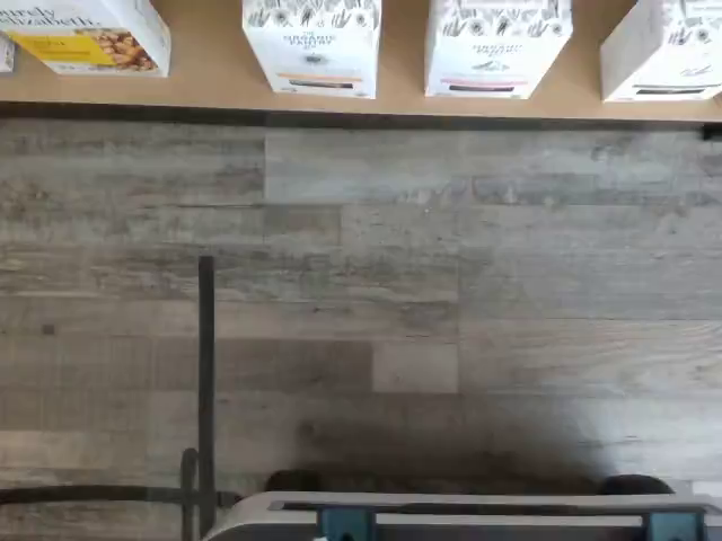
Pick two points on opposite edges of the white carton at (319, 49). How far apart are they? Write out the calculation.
True size ≈ 12.3 cm
Opposite edges: (252, 49), (378, 49)
Size in pixels = 378 - 252 = 126 px
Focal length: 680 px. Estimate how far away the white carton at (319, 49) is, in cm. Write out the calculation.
Distance = focal length · true size / size in pixels = 680 · 12.3 / 126 = 66.4 cm
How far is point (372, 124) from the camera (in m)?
0.851
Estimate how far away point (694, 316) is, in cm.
84.3
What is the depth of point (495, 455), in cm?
83.7
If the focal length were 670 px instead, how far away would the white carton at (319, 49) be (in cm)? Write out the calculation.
Distance = focal length · true size / size in pixels = 670 · 12.3 / 126 = 65.4 cm
